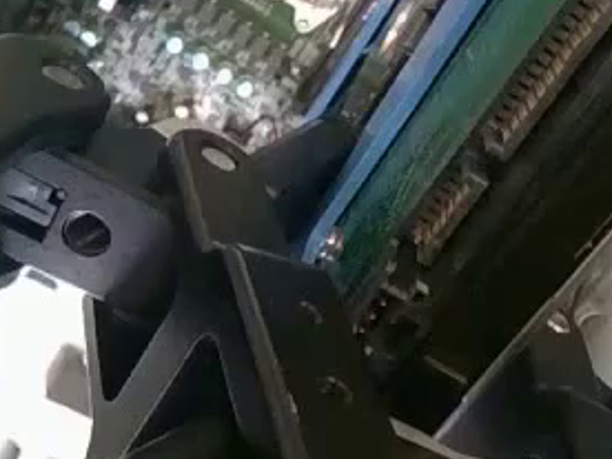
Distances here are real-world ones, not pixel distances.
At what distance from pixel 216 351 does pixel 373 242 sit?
0.036m

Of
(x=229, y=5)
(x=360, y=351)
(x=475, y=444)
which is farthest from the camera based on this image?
(x=229, y=5)

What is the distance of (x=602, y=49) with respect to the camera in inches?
3.74

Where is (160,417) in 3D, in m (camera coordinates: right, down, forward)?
(-0.015, 0.019, 0.089)

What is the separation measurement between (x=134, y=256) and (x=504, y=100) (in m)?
0.047

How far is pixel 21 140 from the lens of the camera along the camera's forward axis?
93mm

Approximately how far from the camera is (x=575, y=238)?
0.102 m

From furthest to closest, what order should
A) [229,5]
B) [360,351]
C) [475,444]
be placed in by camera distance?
[229,5]
[475,444]
[360,351]

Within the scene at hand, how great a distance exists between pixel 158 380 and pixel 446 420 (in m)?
0.042

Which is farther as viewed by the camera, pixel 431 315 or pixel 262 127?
pixel 262 127

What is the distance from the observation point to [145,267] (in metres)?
0.102

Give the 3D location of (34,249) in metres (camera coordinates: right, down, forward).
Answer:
(-0.031, 0.002, 0.101)

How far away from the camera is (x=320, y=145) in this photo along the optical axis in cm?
13.6

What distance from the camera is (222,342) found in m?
0.083

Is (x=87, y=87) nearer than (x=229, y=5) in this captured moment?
Yes

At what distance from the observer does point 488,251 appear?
0.346 ft

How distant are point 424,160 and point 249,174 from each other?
0.023 meters

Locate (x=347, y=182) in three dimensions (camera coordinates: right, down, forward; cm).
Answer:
(0.6, -0.7, 12.8)

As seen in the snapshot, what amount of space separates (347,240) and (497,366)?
28 mm

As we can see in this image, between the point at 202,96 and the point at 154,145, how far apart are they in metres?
0.354

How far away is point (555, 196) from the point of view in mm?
101

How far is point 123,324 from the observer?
10.4 cm
